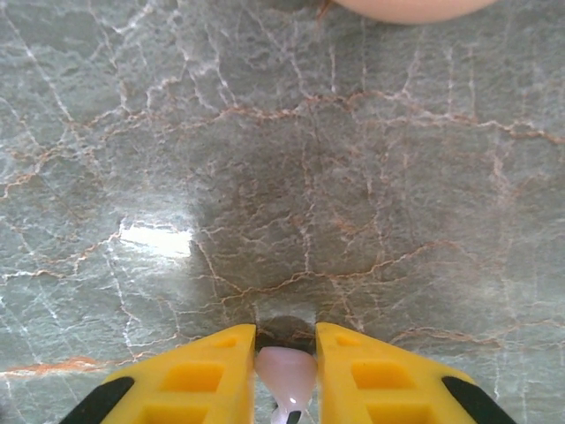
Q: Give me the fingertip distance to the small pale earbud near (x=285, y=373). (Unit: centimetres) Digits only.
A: 0.9
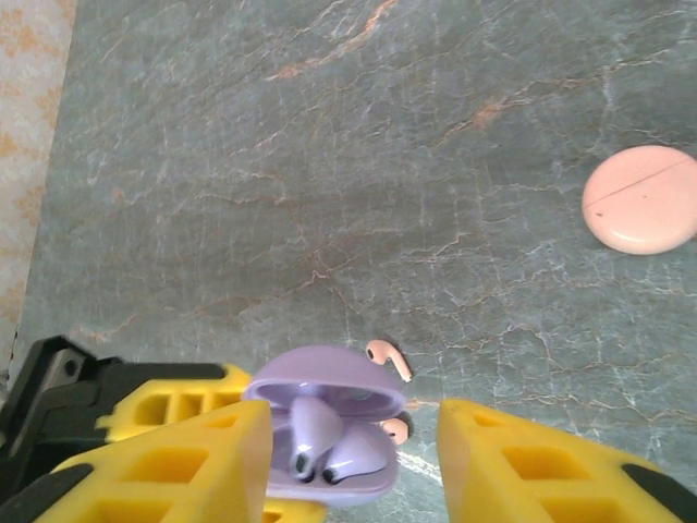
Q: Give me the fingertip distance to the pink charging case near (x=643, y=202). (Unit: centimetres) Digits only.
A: 17.0
